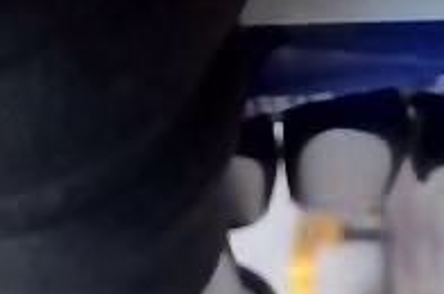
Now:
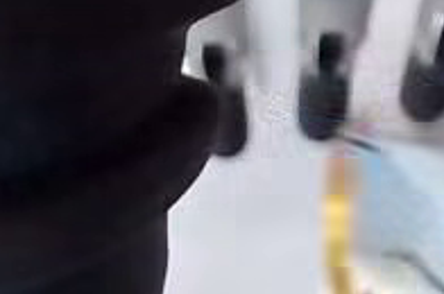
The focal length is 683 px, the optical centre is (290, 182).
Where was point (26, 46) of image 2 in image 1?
on the gripper
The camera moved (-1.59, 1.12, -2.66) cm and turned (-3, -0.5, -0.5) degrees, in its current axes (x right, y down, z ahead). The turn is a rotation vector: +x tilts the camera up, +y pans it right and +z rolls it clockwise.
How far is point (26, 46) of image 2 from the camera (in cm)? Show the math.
Match in image 1: it moves with the camera, so can't triangulate
Estimated depth ≈ 5.2 cm
